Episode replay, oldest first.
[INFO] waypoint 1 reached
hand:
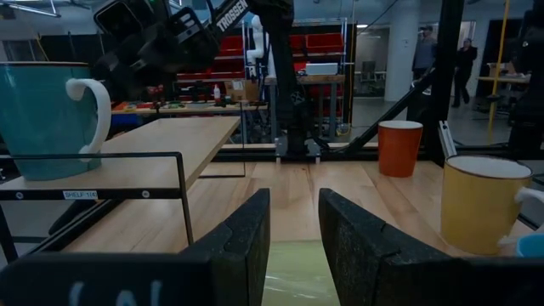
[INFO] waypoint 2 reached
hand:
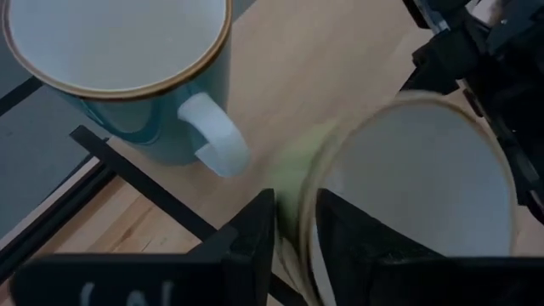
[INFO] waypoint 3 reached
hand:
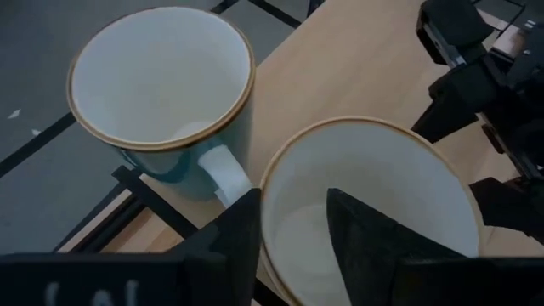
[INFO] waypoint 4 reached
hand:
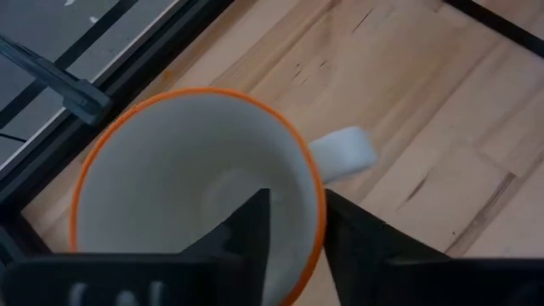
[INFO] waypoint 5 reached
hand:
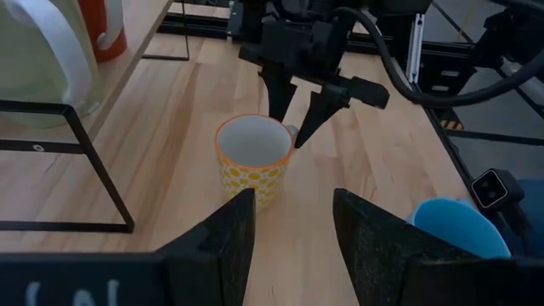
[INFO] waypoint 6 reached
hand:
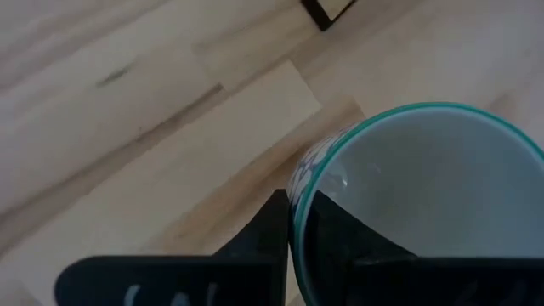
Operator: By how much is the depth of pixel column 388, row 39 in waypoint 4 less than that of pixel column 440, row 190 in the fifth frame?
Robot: 0.22 metres
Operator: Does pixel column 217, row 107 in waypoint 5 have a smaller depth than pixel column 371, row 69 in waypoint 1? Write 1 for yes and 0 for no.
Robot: 1
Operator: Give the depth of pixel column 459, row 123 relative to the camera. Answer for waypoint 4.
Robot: 0.19 metres
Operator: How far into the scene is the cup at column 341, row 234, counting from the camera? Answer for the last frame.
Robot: 0.07 metres
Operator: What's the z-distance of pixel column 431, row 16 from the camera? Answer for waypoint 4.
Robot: 0.20 metres
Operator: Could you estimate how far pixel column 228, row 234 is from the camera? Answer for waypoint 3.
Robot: 0.07 metres
